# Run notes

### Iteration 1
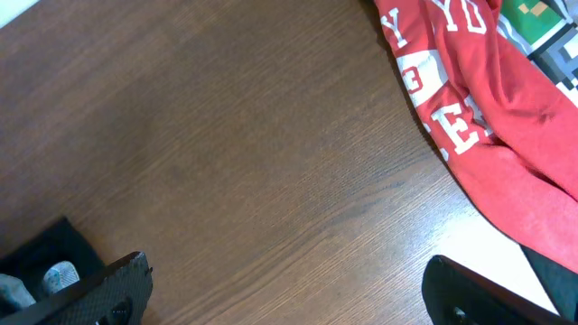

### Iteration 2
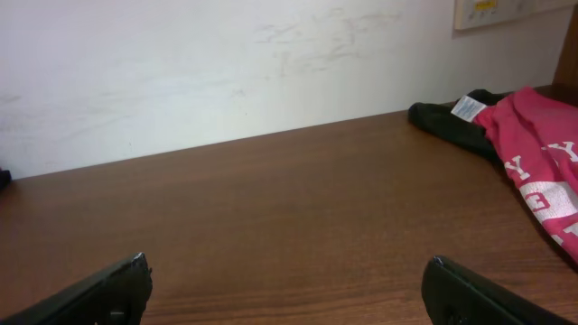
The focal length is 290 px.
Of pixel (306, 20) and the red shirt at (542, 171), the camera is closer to the red shirt at (542, 171).
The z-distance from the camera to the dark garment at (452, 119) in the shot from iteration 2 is 48.0 cm.
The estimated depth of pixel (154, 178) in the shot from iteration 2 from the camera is 54.9 cm.
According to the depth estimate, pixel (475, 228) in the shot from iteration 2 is 31.2 cm from the camera.
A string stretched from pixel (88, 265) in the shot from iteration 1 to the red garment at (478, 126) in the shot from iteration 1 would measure 44.7 cm.
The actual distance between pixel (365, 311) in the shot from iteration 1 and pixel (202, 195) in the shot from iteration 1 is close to 21.6 cm.
